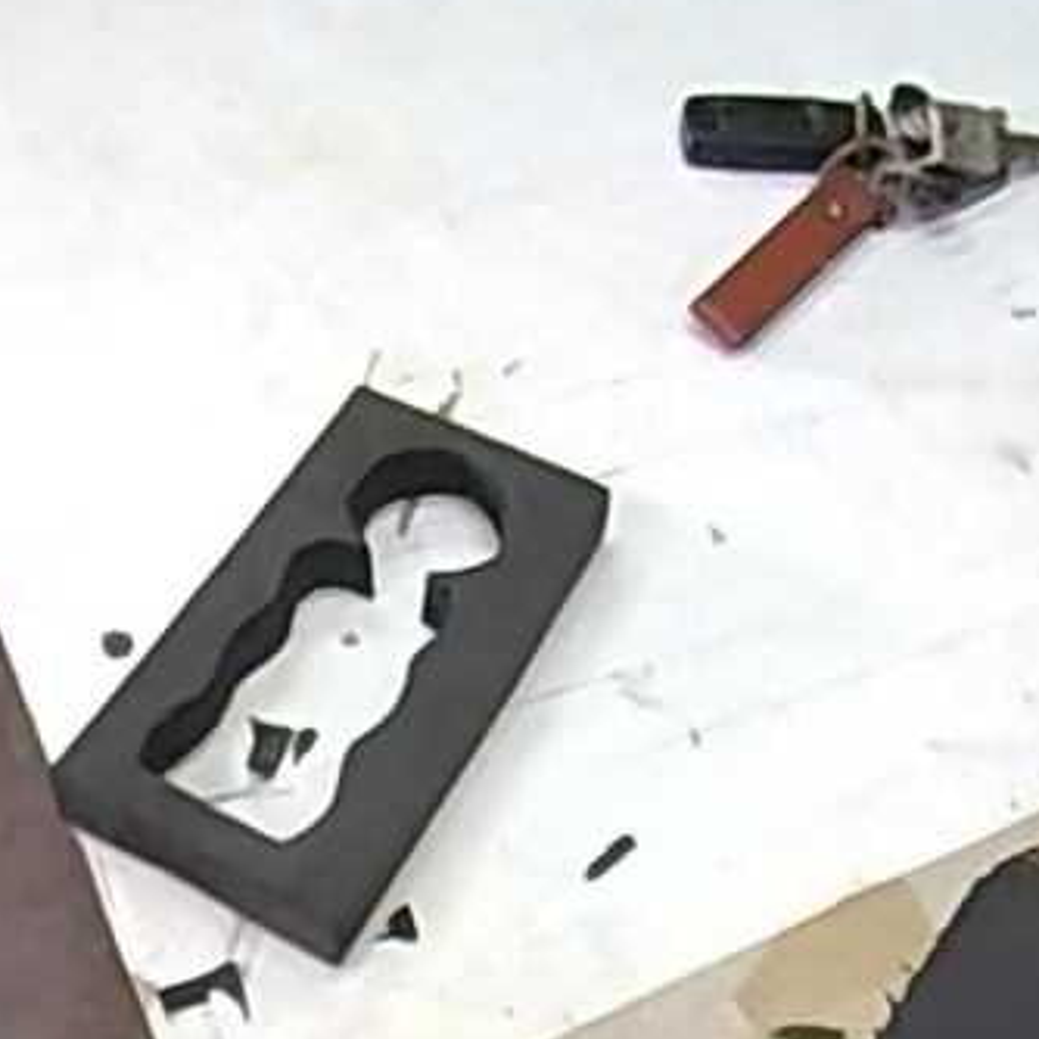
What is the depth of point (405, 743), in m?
0.46
